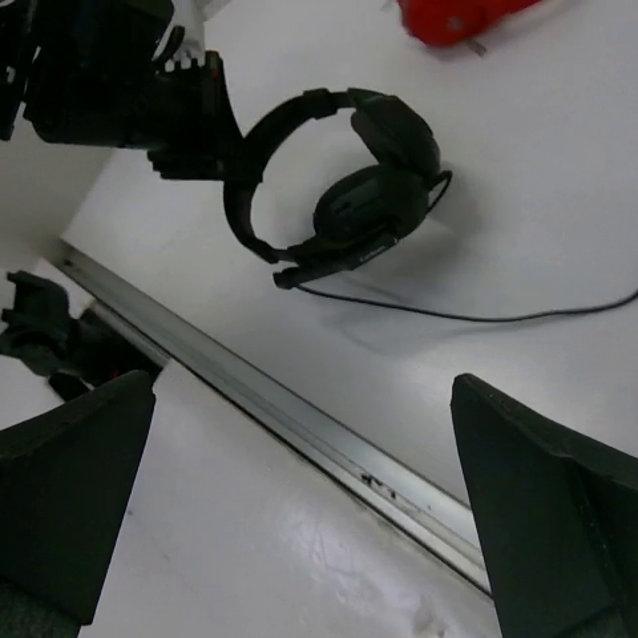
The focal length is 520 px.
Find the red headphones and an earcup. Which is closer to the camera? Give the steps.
Red headphones: pixel (439, 23), depth ~ 49.8 cm
Earcup: pixel (380, 198), depth ~ 38.8 cm
Compare the depths: 38.8 < 49.8
Closer to the camera: earcup
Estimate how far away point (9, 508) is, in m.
0.081
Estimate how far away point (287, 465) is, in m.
0.447
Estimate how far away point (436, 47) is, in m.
0.545
